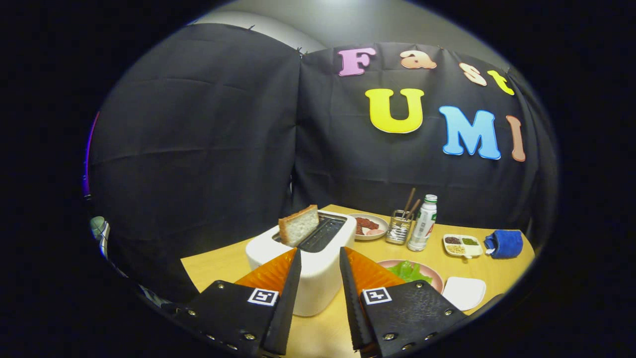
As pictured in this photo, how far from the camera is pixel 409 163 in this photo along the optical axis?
0.721 meters

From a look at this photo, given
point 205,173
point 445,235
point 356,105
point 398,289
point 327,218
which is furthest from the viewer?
point 356,105

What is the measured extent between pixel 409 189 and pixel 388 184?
11.4cm

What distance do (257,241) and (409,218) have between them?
49.4cm

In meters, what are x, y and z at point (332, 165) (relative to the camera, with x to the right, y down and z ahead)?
(0.059, -0.134, 0.934)

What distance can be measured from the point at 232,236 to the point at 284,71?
1243 millimetres

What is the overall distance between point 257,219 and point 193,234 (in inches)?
16.53

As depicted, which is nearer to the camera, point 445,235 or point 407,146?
point 445,235

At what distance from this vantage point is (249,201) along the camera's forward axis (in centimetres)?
85.7

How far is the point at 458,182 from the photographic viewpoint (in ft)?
1.959

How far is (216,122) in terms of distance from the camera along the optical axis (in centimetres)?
60.8

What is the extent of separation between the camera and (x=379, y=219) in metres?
0.649

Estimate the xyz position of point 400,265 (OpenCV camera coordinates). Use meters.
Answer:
(0.190, 0.223, 0.316)

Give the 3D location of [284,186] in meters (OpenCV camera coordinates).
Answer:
(-0.249, 0.005, 1.052)

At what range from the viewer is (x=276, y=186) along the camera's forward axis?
39.27 inches

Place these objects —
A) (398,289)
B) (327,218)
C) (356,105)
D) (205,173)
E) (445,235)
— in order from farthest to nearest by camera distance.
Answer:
1. (356,105)
2. (205,173)
3. (445,235)
4. (327,218)
5. (398,289)

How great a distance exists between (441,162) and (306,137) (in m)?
0.809

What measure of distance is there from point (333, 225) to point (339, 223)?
17mm

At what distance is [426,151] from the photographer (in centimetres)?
66.9

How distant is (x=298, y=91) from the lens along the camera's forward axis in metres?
0.974

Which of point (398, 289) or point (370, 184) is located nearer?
point (398, 289)

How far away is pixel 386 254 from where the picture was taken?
16.82 inches

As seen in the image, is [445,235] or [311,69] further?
[311,69]
